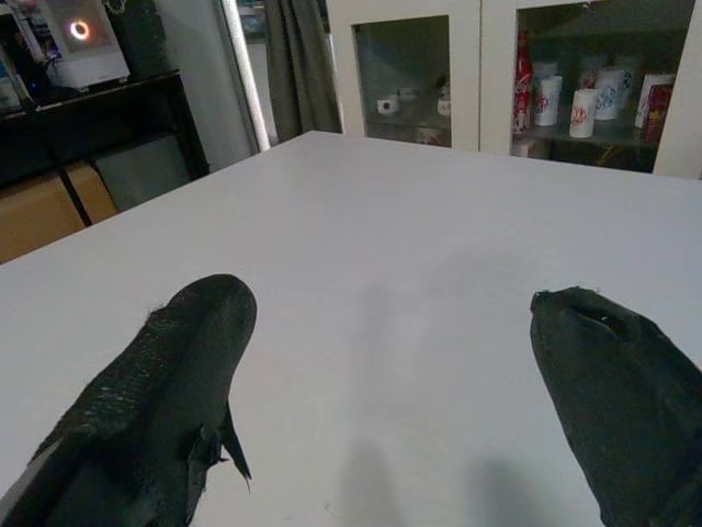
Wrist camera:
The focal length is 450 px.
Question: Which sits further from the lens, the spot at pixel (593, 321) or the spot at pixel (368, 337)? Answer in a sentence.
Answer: Of the two, the spot at pixel (368, 337) and the spot at pixel (593, 321), the farther is the spot at pixel (368, 337).

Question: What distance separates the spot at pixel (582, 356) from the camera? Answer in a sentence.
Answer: The distance between the lens and the spot at pixel (582, 356) is 3.2 in.

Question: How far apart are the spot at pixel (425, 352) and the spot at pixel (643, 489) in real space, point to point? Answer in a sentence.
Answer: Taking depth into account, the spot at pixel (425, 352) and the spot at pixel (643, 489) are 7.4 in apart.

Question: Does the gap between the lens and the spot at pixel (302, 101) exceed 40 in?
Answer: yes

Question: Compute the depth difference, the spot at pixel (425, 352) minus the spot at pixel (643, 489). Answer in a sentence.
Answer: The depth gap between the spot at pixel (643, 489) and the farther spot at pixel (425, 352) is 7.4 in.

